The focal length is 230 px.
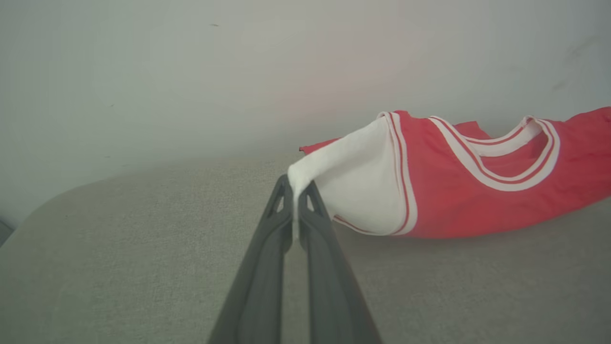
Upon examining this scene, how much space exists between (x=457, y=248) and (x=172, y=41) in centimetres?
49.2

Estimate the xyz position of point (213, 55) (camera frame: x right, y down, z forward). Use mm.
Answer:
(-152, -186, 388)

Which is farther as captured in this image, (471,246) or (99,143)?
(99,143)

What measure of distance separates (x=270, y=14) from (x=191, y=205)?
0.311 meters

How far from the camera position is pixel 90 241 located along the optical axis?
0.873ft

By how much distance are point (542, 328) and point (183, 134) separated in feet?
1.891

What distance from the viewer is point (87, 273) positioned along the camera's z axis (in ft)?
0.770

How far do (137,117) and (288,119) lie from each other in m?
0.290

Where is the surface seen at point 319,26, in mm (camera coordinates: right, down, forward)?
(26, -230, 380)

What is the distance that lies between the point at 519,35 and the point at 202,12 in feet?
1.896

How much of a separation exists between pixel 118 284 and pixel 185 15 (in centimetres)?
37.0

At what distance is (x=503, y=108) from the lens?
528 millimetres

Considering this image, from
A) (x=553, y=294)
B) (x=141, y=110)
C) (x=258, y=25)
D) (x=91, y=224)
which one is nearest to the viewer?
(x=553, y=294)

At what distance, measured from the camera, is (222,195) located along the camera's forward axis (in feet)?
1.053

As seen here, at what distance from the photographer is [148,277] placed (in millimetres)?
229

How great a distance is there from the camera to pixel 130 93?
410 mm

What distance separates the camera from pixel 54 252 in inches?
10.09

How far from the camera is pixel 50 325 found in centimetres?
19.5

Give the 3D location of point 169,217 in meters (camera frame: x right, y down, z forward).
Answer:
(-0.169, 0.065, 0.290)

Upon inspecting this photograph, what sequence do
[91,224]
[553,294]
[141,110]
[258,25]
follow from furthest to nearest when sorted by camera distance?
[141,110] > [258,25] > [91,224] > [553,294]

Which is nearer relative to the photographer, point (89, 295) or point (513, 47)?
point (89, 295)

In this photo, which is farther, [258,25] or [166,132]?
[166,132]

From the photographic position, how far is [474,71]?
1.521 feet
